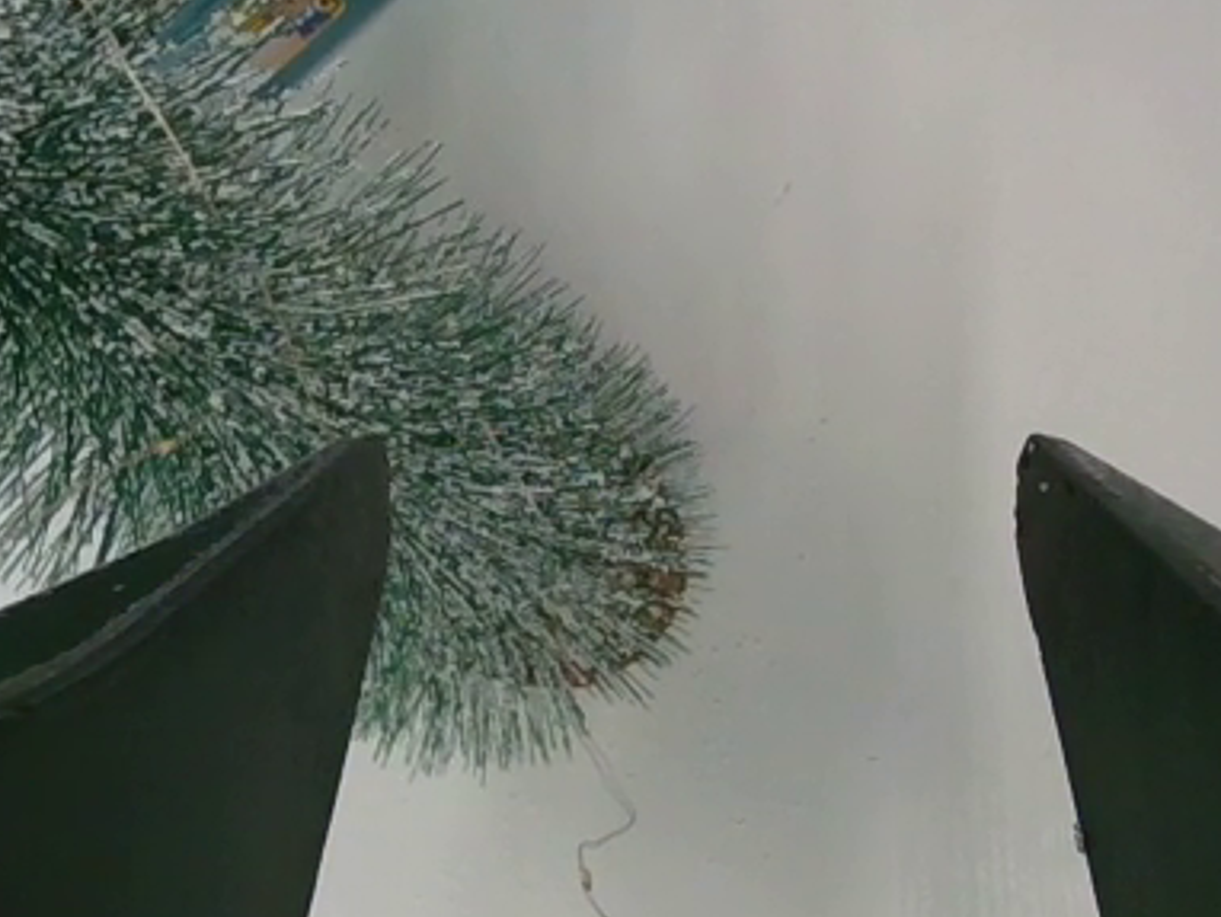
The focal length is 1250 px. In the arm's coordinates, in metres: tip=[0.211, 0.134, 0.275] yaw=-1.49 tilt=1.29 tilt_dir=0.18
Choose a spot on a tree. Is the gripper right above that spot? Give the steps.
Tree: pixel (23, 254)
Going straight down, the gripper lands at: (983, 685)
Gap right in the picture ≈ -0.114 m
Gap up in the picture ≈ 0.045 m
Picture right, in the arm's axes = (cos(yaw), sin(yaw)) = (cos(-1.49), sin(-1.49)) = (0.081, -0.997)
Picture up, in the arm's axes = (-sin(yaw), cos(yaw)) = (0.997, 0.081)
Move = gap right · picture right + gap up · picture up = -0.114 · (0.081, -0.997) + 0.045 · (0.997, 0.081) = (0.036, 0.117) m
Target = tip + move = (0.211, 0.134) + (0.036, 0.117) = (0.247, 0.251) m
Distance to move = √(0.036² + 0.117²) = 0.122 m
Lined up (within 0.02 m)? 0.122 ≥ 0.02, so no
